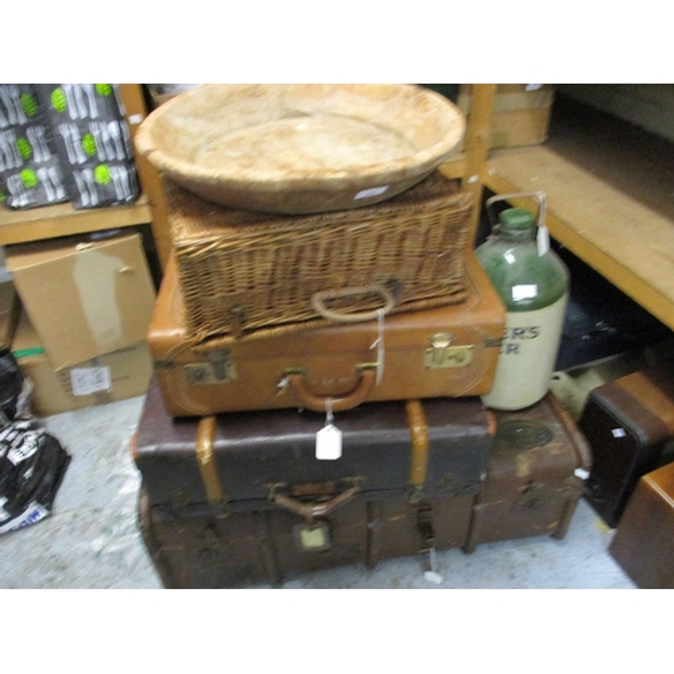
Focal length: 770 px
the dark suitcase @ x=303, y=496 depth estimate (m):
1.4
deeper object, the tan leather suitcase @ x=329, y=357 vs pixel x=97, y=297:
pixel x=97, y=297
distant one of pixel x=108, y=333, the circular wooden bowl @ x=299, y=143:
pixel x=108, y=333
the wicker basket @ x=317, y=260 depth from viewpoint (m):
1.2
pixel x=171, y=336 distance from viewpoint (m):
1.3
